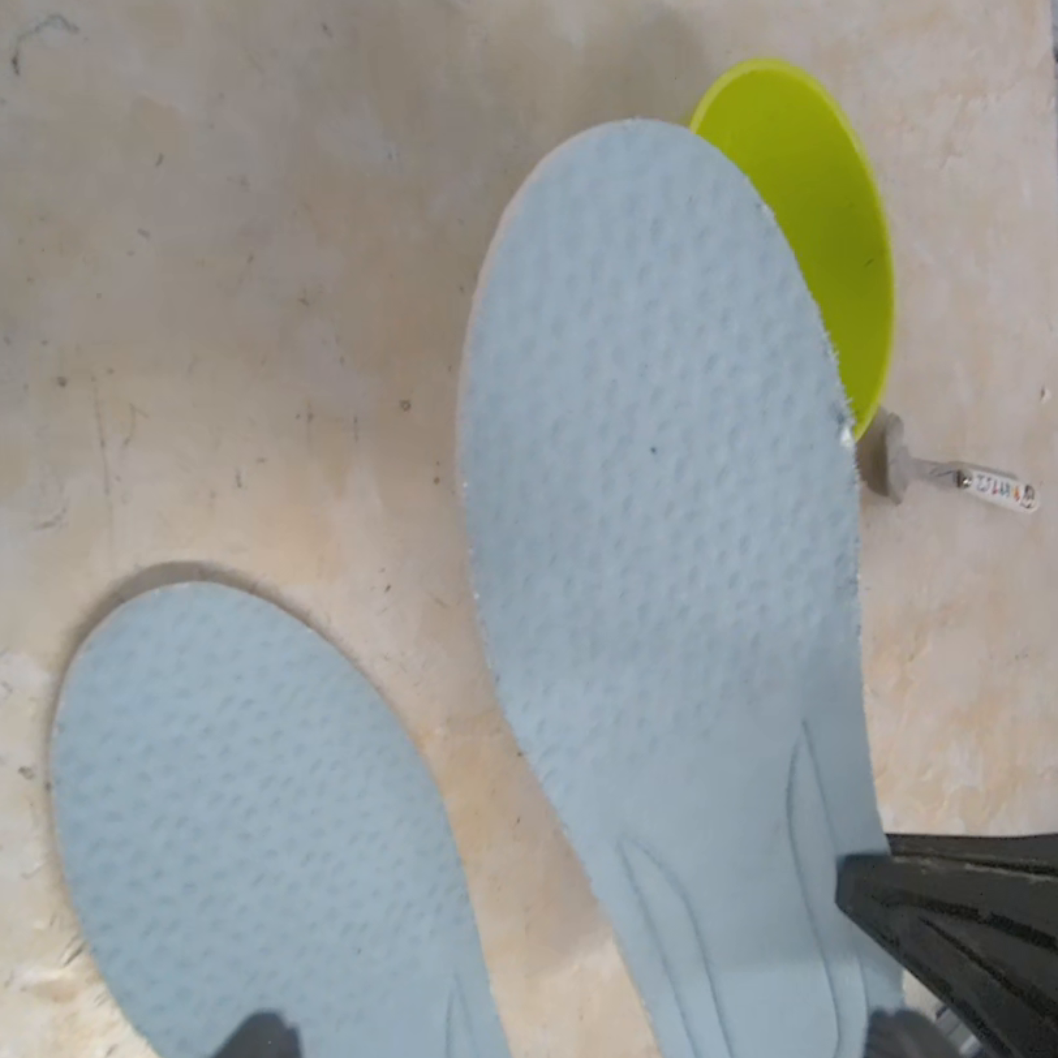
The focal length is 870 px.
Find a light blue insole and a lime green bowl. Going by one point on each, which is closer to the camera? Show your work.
Light blue insole: pixel (246, 808), depth ≈ 20.2 cm
Lime green bowl: pixel (768, 114), depth ≈ 27.6 cm
Depths: 20.2 < 27.6
Closer to the camera: light blue insole
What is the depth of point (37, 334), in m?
0.18
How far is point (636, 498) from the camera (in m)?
0.15
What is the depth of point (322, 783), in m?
0.21
